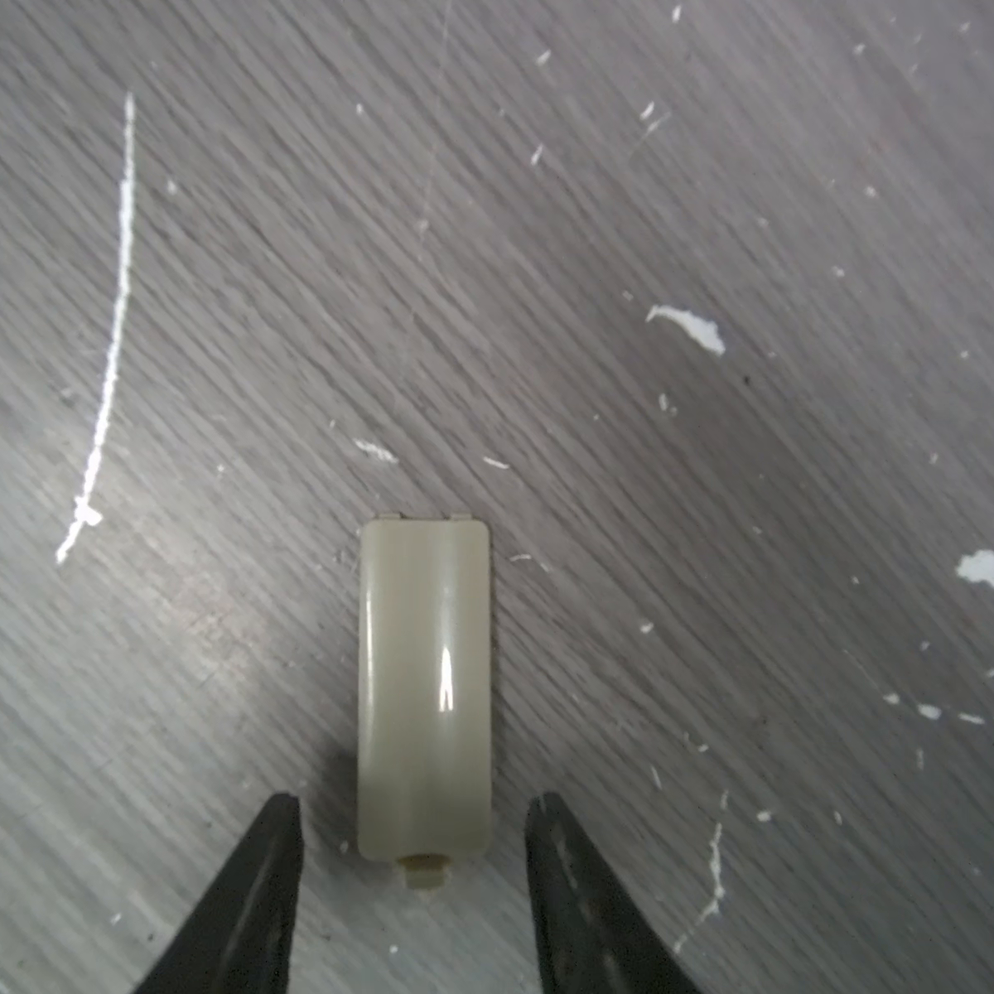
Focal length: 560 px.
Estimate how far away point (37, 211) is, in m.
0.100
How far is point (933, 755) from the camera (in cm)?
11.3
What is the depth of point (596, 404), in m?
0.106
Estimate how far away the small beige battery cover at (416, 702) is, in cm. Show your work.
Actual span ≈ 2.3 cm
Endpoints: (359, 702), (490, 702)
Span in pixels = 490 - 359 = 131 px
Distance from the camera = focal length × actual span / span in pixels = 560 × 2.3 / 131 = 9.8 cm
